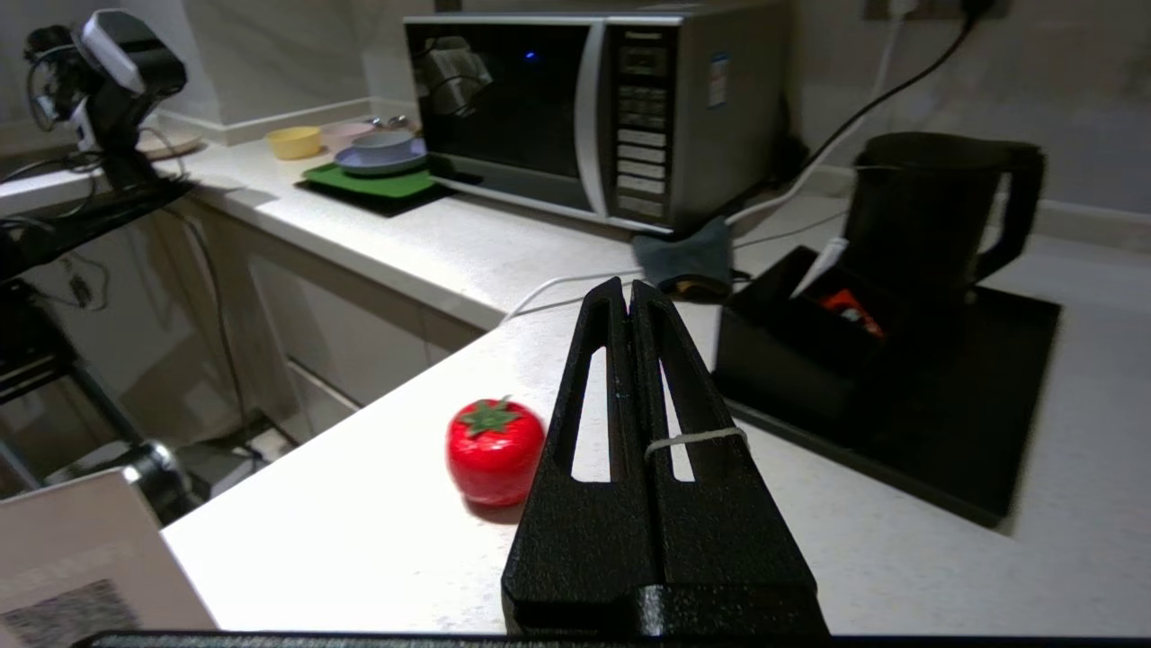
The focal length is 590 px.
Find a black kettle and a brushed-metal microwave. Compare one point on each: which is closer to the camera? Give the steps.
Black kettle: pixel (929, 174), depth ~ 50.2 cm
Brushed-metal microwave: pixel (601, 111), depth ~ 71.5 cm
Depths: 50.2 < 71.5
Answer: black kettle
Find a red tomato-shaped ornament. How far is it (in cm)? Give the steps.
Position in the image: (493, 430)
Opposite edges: (495, 400), (495, 505)
Span in pixels = 505 - 400 = 105 px
Actual span ~ 7.5 cm
Depth = focal length * actual span / span in pixels = 590 * 7.5 / 105 = 42.1 cm
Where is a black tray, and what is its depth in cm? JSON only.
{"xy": [929, 430], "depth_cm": 48.1}
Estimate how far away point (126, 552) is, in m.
0.280
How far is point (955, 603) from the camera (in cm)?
36.0
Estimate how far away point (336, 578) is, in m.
0.389
